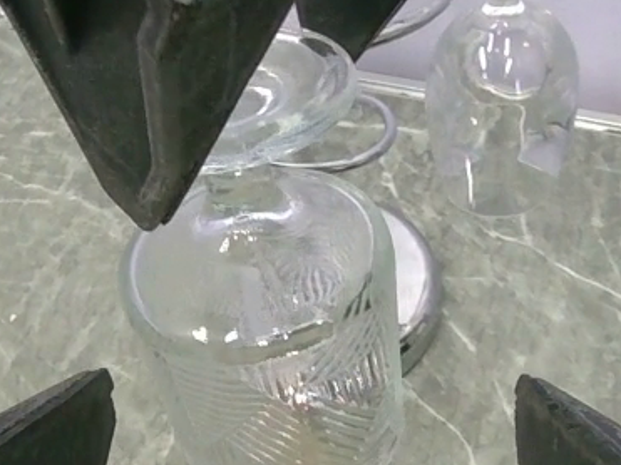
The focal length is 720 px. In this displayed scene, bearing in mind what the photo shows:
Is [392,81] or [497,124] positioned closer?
[497,124]

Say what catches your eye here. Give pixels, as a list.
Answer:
- clear ribbed wine glass (278, 367)

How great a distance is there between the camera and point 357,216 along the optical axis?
171 millimetres

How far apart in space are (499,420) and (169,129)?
1.077 feet

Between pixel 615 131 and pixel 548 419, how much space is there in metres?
0.453

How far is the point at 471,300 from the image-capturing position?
0.429 metres

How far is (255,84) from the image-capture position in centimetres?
15.0

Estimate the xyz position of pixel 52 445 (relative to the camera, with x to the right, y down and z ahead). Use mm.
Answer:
(-42, 35, 118)

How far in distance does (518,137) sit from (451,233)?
0.139 meters

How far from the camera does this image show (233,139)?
0.457 ft

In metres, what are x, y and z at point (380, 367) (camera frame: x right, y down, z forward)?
(0.018, 0.034, 0.178)

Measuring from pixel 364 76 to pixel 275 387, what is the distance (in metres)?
0.452

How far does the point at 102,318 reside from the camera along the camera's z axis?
472 mm

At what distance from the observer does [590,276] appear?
16.68 inches

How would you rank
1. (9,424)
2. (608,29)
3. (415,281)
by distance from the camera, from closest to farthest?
(9,424) < (415,281) < (608,29)

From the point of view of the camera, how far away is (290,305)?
15.9 centimetres

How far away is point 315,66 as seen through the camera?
15.3 centimetres

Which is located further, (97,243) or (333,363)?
(97,243)
